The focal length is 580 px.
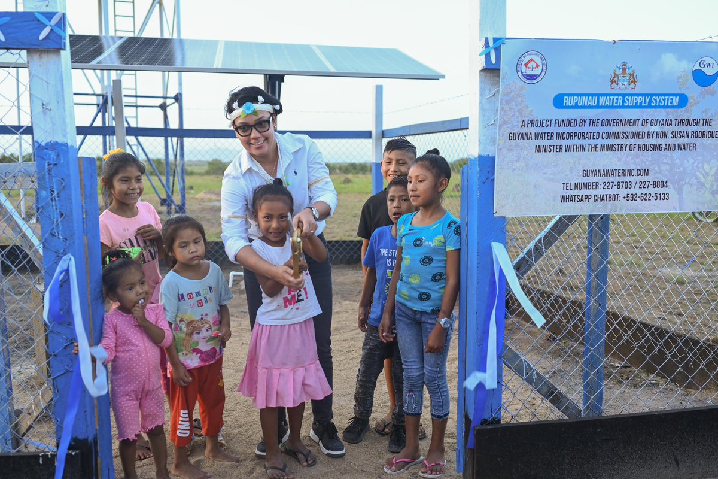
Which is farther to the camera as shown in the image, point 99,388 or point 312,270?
point 312,270

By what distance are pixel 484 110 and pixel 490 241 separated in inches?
23.2

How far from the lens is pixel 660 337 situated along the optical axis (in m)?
4.43

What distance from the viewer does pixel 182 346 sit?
3.03 metres

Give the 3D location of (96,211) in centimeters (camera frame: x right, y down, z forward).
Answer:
(-117, -13, 260)

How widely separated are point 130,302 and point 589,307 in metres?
2.33

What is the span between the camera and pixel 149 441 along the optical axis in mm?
3129

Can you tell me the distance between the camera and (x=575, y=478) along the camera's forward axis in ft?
9.25

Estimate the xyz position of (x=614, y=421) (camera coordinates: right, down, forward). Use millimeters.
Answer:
(1247, 886, 2842)

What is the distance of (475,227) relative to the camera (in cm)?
267

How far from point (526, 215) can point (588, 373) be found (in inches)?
45.7

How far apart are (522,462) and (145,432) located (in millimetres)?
1832

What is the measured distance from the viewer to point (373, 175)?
8156 millimetres

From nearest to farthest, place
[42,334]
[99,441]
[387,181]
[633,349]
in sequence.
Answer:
[99,441] → [42,334] → [387,181] → [633,349]

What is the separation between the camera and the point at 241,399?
416 centimetres

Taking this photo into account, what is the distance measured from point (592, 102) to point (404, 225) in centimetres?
108

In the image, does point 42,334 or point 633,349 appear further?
point 633,349

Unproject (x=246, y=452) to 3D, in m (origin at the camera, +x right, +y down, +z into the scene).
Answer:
(-0.65, 1.23, 3.35)

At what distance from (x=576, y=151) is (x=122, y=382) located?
2.34 meters

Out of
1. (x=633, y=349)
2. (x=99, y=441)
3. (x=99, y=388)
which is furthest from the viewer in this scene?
(x=633, y=349)

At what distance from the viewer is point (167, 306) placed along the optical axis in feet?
9.75

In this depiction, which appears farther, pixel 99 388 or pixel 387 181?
pixel 387 181

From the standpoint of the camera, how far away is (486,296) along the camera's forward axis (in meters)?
2.71
